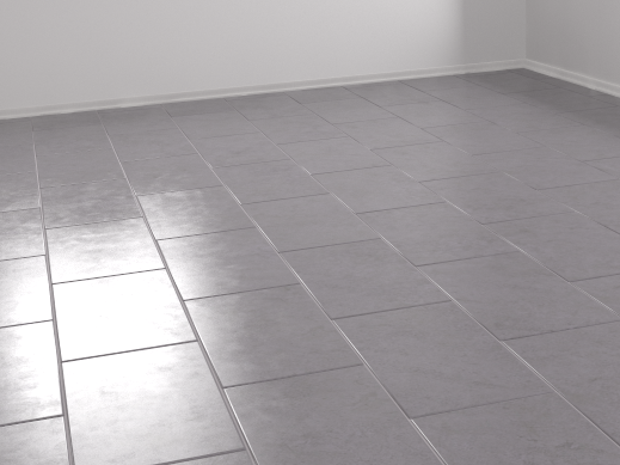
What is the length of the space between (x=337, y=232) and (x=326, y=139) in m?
1.19

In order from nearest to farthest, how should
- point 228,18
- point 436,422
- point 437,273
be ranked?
1. point 436,422
2. point 437,273
3. point 228,18

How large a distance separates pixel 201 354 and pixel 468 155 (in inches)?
71.0

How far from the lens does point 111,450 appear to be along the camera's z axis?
1.94m

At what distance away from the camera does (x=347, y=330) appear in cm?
239

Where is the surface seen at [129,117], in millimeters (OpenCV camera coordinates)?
(-821, -523, 4804)

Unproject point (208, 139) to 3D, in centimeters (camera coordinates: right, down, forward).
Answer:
(-41, -38, 430)

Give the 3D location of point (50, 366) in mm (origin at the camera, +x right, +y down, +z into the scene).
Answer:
(-552, 283, 2291)

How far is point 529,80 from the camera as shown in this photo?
5.19m

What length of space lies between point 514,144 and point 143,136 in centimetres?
153

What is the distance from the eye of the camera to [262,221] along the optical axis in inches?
126

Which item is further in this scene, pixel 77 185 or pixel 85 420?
pixel 77 185

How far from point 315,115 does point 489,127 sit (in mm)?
806

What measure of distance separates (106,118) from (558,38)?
2235 mm

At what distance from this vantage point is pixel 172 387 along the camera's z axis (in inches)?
85.1

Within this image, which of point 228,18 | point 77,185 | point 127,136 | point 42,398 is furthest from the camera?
point 228,18

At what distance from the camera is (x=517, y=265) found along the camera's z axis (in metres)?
2.72

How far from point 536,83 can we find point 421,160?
1.58 m

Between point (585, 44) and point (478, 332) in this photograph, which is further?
point (585, 44)

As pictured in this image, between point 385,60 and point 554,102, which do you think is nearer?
point 554,102

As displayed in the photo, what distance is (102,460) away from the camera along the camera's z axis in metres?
1.90

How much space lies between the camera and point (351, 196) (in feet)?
11.2

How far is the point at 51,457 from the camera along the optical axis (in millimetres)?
1927
